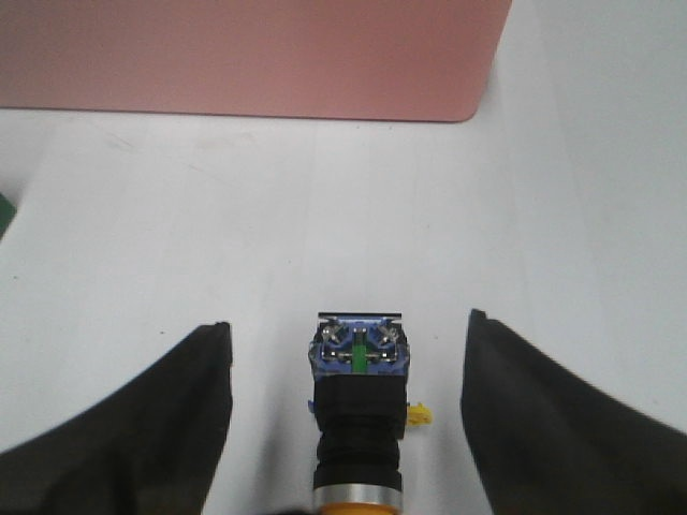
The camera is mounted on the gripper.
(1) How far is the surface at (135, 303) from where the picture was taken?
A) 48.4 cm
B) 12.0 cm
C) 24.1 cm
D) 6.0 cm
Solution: C
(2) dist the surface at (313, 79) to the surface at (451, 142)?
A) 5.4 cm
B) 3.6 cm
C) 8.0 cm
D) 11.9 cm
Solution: C
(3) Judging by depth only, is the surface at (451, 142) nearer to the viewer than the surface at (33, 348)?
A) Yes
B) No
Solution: B
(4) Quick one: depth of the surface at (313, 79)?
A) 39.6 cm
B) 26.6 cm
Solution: B
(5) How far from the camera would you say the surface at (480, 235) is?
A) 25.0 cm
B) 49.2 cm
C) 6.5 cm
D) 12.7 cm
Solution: A
